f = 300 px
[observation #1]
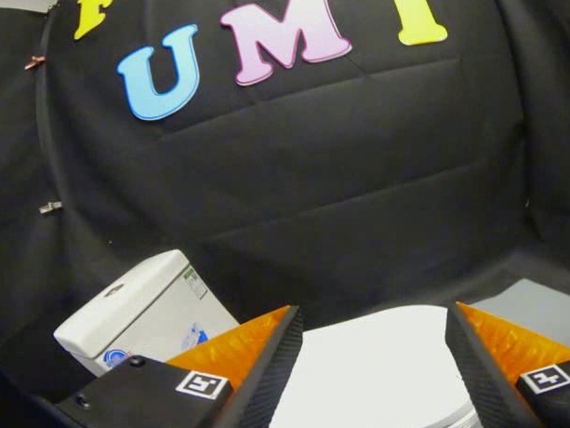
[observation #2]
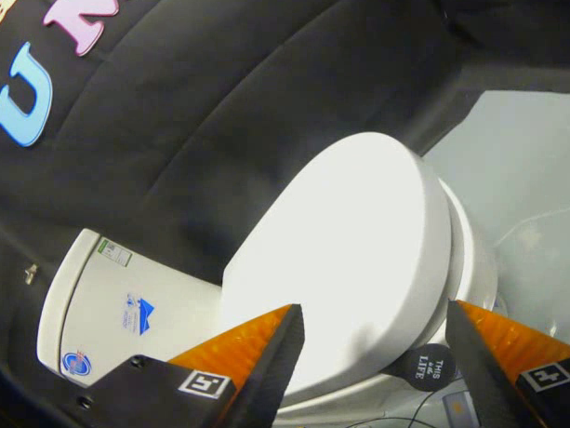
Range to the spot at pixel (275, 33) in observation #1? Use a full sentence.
The camera is separated from the spot at pixel (275, 33) in observation #1 by 75.7 centimeters.

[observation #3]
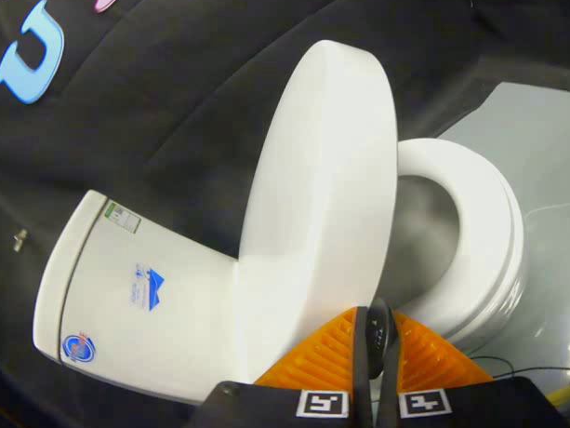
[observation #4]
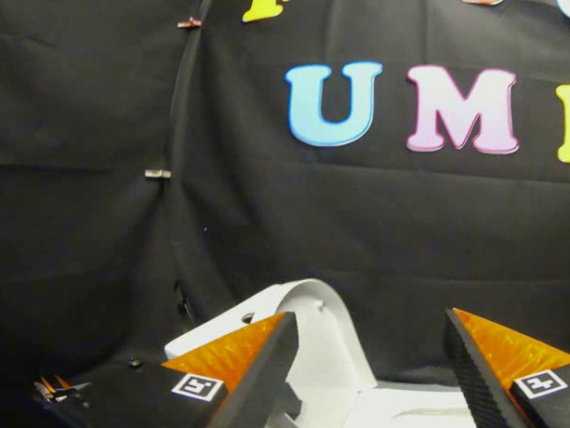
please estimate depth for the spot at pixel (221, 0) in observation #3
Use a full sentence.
The estimated depth of the spot at pixel (221, 0) in observation #3 from the camera is 54.5 centimeters.

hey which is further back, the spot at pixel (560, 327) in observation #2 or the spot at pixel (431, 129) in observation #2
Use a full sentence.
Looking at the spot at pixel (560, 327) in observation #2 and the spot at pixel (431, 129) in observation #2, the one further back is the spot at pixel (431, 129) in observation #2.

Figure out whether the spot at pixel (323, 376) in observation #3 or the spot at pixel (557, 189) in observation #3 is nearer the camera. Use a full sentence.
Between the spot at pixel (323, 376) in observation #3 and the spot at pixel (557, 189) in observation #3, the nearer to the camera turns out to be the spot at pixel (323, 376) in observation #3.

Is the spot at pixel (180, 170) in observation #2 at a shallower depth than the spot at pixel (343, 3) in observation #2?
no

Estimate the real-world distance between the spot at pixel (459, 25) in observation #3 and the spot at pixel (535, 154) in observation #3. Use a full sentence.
The distance separating the spot at pixel (459, 25) in observation #3 and the spot at pixel (535, 154) in observation #3 is roughly 50.7 centimeters.

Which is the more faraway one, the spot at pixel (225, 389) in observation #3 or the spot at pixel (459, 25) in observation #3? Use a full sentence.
From the camera's viewpoint, the farther of the spot at pixel (225, 389) in observation #3 and the spot at pixel (459, 25) in observation #3 is the spot at pixel (459, 25) in observation #3.

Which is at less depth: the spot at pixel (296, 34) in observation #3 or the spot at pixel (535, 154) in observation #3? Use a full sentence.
Of the spot at pixel (535, 154) in observation #3 and the spot at pixel (296, 34) in observation #3, the one nearer the lens is the spot at pixel (535, 154) in observation #3.

